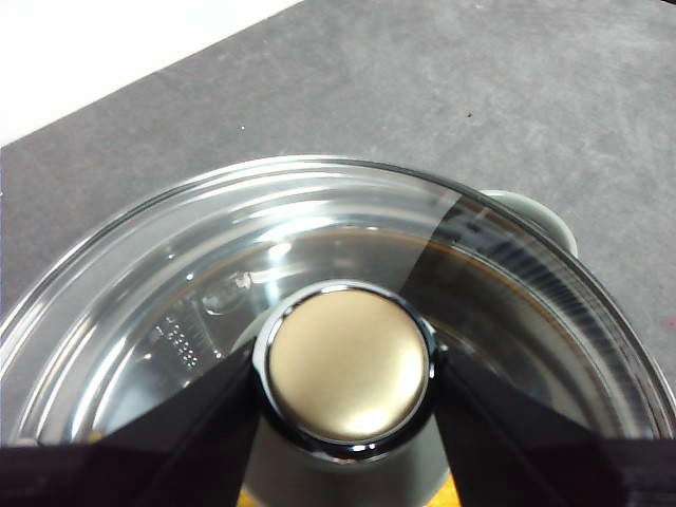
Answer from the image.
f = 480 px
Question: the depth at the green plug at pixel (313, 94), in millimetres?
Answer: I can't see the green plug here.

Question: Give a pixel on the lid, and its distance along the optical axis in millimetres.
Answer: (318, 243), 200 mm

